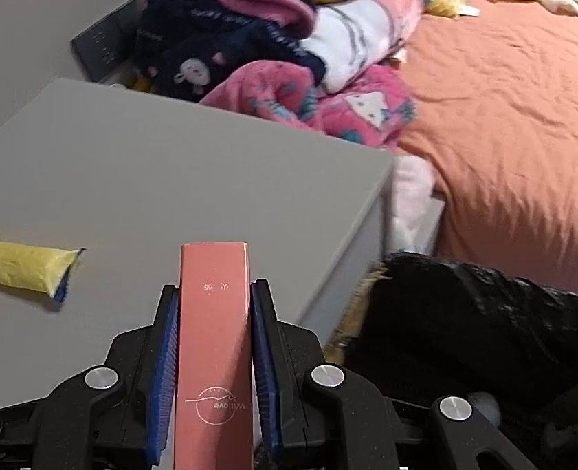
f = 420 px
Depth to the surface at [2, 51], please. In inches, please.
Roughly 16.8 inches from the viewpoint.
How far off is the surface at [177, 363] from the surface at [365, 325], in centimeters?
Around 32.1 centimeters.
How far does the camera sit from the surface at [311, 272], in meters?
Approximately 0.265 meters.
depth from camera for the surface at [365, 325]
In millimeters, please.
Around 400 millimeters.
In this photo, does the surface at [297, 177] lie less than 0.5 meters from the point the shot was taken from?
Yes.
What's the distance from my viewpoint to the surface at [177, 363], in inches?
4.0 inches, roughly.
